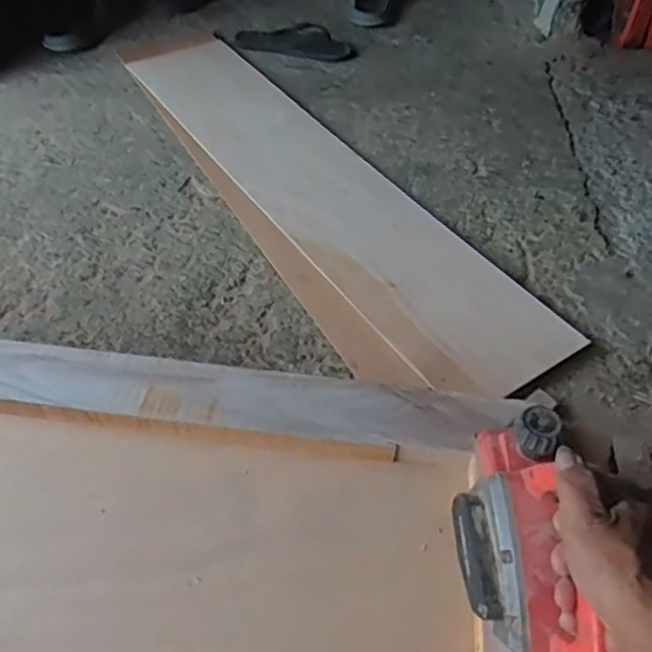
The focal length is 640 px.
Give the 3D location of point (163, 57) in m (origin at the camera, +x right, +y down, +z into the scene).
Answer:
(-0.357, -0.593, 1.411)

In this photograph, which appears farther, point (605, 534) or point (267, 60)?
point (267, 60)

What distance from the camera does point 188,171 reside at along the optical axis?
1.117m

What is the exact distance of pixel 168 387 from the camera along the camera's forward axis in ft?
2.276

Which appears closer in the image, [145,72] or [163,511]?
[163,511]

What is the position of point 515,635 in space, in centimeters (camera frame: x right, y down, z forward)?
(14.2, 23.3, 48.1)

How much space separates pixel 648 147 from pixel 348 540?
100.1 cm

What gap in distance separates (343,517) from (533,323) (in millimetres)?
406

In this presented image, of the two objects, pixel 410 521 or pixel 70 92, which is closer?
pixel 410 521

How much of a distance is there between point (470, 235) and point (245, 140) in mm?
449

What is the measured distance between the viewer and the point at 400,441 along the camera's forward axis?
668mm

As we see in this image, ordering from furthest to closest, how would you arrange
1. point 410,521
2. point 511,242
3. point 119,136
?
point 119,136 → point 511,242 → point 410,521

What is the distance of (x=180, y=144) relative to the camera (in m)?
1.178

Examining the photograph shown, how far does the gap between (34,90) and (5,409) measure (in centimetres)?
83.5

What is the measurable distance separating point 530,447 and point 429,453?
0.419 ft

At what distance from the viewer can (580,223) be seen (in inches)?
41.34

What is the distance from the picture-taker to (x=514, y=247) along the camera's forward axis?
1005mm

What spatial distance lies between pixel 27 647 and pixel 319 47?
1268mm

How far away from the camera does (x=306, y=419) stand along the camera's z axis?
26.54 inches

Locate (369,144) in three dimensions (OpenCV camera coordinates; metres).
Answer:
(0.081, -0.334, 1.182)

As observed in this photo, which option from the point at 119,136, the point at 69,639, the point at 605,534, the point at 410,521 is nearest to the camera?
the point at 605,534

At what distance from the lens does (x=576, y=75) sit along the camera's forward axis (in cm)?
139.7

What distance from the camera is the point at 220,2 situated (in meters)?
1.620
